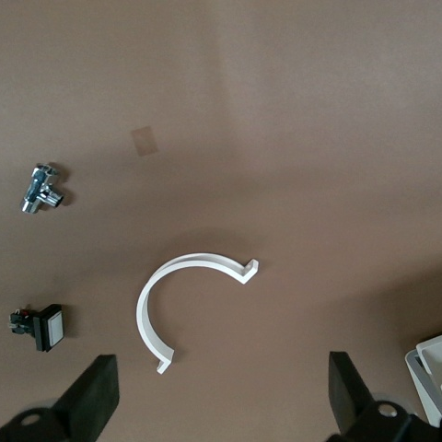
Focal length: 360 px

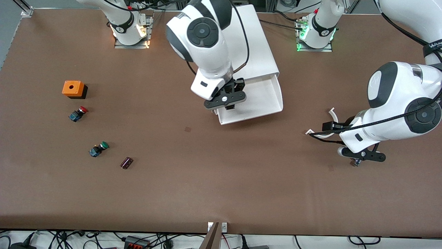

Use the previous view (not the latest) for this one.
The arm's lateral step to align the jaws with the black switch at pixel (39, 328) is 248 millimetres to the left.
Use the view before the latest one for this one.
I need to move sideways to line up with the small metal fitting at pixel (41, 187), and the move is 225 millimetres to the left.
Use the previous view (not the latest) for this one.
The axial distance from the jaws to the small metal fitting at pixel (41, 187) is 245 millimetres.
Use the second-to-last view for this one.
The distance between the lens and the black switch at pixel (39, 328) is 437 millimetres.
